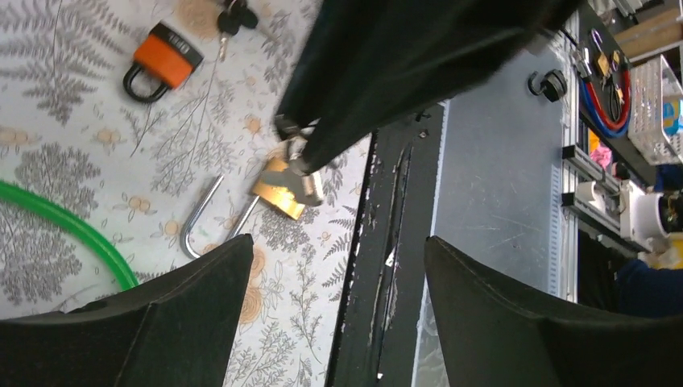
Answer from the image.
Operator: If I widen the canvas only on the side opposite where the key at (229, 23) lies relative to the gripper, do I extend the right or left edge?
Robot: Right
Operator: If someone looks at this photo as it is, which side, right or left, should they search for the orange padlock?
Robot: Left
Operator: If the gripper moved sideways into the orange padlock, which side of the gripper, left or right, would lead into the contact, as the camera sees it?
Robot: Left
